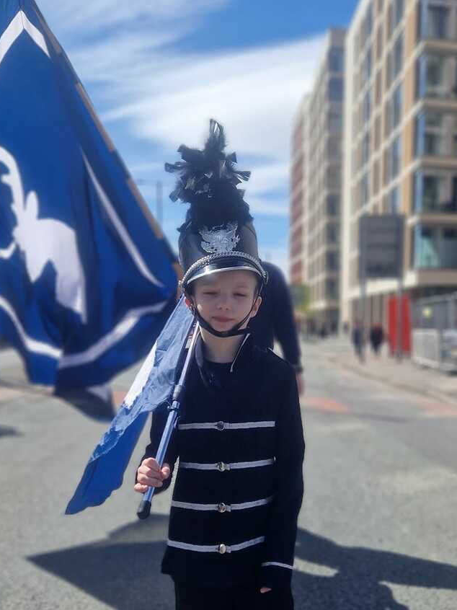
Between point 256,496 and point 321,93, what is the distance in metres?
82.7

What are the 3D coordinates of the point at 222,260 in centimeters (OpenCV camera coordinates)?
(-2, -13, 218)

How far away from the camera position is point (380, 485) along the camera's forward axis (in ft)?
20.7

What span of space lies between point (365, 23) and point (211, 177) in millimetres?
59259

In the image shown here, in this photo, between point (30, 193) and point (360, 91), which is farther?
point (360, 91)

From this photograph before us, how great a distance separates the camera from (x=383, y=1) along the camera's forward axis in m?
51.0

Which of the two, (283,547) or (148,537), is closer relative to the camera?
(283,547)

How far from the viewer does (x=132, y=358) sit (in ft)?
15.4

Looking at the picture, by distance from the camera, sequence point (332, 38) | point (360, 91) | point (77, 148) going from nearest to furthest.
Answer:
1. point (77, 148)
2. point (360, 91)
3. point (332, 38)

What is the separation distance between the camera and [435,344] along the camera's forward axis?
2180cm

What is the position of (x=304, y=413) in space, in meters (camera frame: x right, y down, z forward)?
(1.22, 1.74, 11.25)

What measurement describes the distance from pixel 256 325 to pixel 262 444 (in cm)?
180

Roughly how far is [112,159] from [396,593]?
281 cm

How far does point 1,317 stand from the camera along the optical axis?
491 centimetres

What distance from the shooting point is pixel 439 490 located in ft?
20.0

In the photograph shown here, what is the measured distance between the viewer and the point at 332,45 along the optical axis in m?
77.1

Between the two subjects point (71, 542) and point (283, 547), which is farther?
point (71, 542)

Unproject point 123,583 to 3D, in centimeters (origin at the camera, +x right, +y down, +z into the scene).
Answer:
(-60, 158, 387)

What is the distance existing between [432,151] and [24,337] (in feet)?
133

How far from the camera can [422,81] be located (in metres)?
42.3

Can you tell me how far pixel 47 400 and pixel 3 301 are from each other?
9303 millimetres

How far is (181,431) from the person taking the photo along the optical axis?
2.17 metres

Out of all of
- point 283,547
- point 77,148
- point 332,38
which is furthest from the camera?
point 332,38
